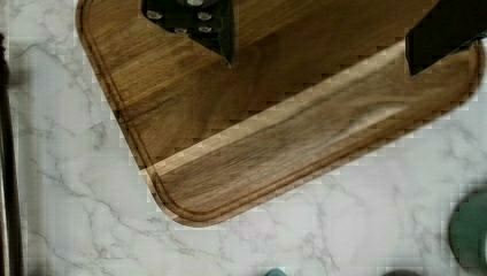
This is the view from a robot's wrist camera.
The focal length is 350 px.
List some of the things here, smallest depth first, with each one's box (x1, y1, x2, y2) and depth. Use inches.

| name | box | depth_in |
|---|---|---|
| teal object | [449, 189, 487, 275] | 13.9 |
| wooden cutting board | [77, 0, 484, 227] | 15.1 |

